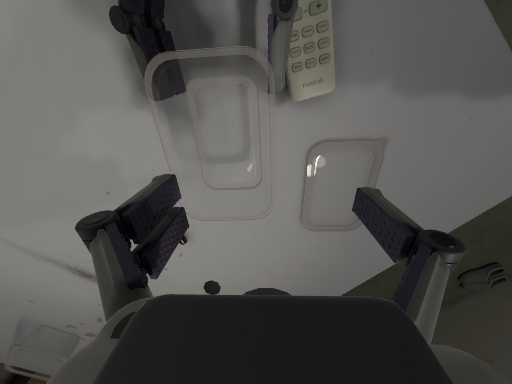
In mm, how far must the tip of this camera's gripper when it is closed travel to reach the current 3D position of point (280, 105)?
153

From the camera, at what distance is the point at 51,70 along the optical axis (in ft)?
0.727

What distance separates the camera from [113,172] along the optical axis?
283 millimetres

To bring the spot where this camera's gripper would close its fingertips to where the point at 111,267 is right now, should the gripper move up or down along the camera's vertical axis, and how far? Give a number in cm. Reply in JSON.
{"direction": "down", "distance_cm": 1.7}

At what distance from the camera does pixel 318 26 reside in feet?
0.580

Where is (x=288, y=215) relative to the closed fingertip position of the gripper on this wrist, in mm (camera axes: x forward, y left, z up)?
(179, -47, -33)

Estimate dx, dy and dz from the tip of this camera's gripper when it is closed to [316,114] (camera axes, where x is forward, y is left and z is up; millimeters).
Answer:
(103, -69, 104)

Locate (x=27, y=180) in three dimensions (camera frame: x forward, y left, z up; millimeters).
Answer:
(295, 361, 18)

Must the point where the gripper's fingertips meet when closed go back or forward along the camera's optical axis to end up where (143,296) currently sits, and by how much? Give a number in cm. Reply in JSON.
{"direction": "back", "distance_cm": 7.8}

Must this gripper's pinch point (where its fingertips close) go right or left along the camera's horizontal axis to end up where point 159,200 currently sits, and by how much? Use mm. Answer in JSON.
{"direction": "left", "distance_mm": 63}

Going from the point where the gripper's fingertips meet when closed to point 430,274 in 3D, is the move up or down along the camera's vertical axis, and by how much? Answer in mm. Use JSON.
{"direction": "down", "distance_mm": 23}

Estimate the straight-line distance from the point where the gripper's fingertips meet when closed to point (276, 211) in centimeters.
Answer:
18.0

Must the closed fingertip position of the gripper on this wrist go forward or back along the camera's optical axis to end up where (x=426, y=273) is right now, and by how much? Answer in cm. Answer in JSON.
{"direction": "back", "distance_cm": 6.7}

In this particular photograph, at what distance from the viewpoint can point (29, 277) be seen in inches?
16.28

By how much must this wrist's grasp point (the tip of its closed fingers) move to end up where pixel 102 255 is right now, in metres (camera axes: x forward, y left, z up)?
(-0.067, 0.061, -0.016)

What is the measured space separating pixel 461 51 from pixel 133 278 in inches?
13.59

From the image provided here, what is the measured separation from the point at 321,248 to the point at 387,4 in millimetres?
332

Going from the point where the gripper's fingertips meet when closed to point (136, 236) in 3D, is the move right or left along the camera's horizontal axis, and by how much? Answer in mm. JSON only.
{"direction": "left", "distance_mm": 65}

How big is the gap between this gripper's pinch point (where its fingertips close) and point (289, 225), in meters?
0.203

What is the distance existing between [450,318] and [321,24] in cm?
240.6
